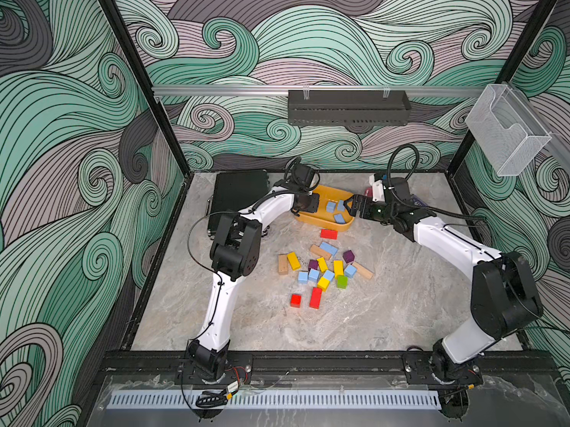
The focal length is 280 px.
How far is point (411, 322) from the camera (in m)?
0.833
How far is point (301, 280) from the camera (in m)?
0.900
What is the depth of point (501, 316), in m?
0.450
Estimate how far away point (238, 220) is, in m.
0.621
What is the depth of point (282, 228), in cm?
104.8
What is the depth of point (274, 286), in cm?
90.7
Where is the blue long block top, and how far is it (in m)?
(328, 247), 0.980 m
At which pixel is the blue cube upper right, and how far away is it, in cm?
(350, 270), 91.2 cm
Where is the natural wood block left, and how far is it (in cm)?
(283, 261), 93.3 cm
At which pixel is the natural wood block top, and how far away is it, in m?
(315, 249), 0.983 m
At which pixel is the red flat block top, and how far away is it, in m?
(325, 234), 1.029 m
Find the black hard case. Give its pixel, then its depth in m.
(236, 193), 1.079 m
